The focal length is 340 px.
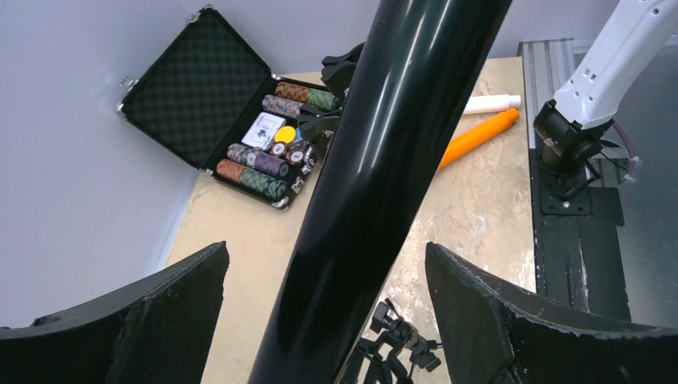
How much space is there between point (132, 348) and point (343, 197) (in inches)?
2.55

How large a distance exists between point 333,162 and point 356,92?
0.87 inches

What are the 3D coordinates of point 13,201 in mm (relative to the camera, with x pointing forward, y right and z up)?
(515, -502, -9)

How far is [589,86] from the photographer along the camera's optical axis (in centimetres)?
41.8

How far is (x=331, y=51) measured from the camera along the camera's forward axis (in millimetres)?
837

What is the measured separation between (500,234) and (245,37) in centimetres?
73.1

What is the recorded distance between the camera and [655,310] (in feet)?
1.51

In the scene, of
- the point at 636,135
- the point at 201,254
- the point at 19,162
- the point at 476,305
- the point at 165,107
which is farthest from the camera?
the point at 165,107

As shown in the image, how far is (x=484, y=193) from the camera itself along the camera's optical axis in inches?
23.96

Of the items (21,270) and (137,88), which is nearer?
(21,270)

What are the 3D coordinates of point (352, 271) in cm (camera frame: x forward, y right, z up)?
(10.8, 0.3, -2.4)

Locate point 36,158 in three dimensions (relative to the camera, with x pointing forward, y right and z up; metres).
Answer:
(0.541, -0.491, 0.059)

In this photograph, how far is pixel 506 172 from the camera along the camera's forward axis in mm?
614

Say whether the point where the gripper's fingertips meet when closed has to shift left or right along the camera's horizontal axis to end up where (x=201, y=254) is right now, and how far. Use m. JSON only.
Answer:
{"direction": "left", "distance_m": 0.044}

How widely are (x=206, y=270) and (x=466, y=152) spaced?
59.4cm

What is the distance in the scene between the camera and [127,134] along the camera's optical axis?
2.226ft

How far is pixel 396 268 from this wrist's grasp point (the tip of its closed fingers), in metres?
0.46

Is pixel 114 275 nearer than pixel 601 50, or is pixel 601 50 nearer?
pixel 601 50

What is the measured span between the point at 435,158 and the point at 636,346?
0.221 feet

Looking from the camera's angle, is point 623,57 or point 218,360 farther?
point 218,360

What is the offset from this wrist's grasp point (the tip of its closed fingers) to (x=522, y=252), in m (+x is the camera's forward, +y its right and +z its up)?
(0.399, 0.293, -0.068)

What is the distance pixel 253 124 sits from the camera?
802 mm

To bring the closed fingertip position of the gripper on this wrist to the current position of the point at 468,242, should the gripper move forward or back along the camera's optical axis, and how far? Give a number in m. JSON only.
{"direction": "forward", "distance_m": 0.429}

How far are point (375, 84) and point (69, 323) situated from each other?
0.295 feet

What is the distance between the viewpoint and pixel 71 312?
79mm

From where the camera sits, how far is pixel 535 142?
622 millimetres

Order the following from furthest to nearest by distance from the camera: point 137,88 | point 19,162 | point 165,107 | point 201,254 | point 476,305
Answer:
1. point 165,107
2. point 137,88
3. point 19,162
4. point 201,254
5. point 476,305
